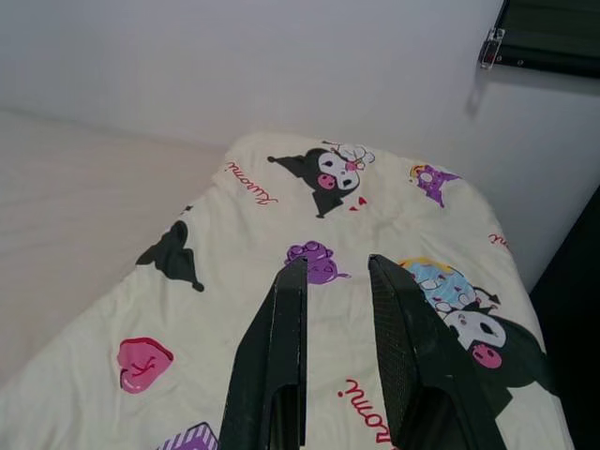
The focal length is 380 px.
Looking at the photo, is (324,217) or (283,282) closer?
(283,282)

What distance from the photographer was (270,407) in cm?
6.5

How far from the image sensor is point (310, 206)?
797 mm

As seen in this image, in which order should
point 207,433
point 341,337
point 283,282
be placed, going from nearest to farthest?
point 283,282 → point 207,433 → point 341,337

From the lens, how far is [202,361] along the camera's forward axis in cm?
47.7

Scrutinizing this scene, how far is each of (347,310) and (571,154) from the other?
77.1cm

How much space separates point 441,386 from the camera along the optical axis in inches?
2.59

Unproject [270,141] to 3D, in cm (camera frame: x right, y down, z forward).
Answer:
(-7.1, -19.7, 93.7)

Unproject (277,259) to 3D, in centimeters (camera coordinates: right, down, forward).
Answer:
(-3.8, 6.5, 65.0)

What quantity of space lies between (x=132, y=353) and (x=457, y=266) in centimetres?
55.7

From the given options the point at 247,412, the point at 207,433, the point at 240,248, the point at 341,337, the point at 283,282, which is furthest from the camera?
the point at 240,248

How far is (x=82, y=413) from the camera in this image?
0.406 metres

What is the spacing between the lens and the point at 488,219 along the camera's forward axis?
0.824 meters

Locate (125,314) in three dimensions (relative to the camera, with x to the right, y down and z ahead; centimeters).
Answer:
(-23.5, 12.6, 51.1)

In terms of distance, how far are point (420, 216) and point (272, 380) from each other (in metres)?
0.792

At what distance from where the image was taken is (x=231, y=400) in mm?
65

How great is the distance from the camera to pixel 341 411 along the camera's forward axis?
17.49 inches

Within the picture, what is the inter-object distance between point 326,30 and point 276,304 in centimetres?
91.2

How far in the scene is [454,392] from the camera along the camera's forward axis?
2.56 inches

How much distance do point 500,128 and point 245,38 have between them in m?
0.660

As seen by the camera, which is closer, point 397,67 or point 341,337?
point 341,337

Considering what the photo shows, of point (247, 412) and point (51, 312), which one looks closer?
point (247, 412)

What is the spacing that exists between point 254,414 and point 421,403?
0.102ft
